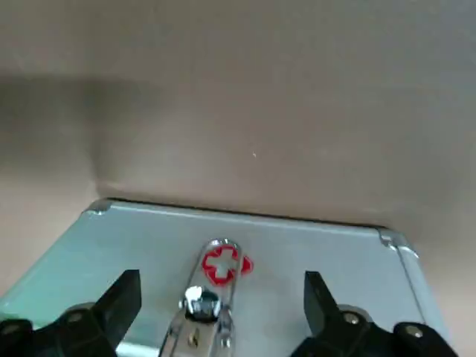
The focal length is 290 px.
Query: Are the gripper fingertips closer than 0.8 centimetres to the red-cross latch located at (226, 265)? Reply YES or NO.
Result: NO
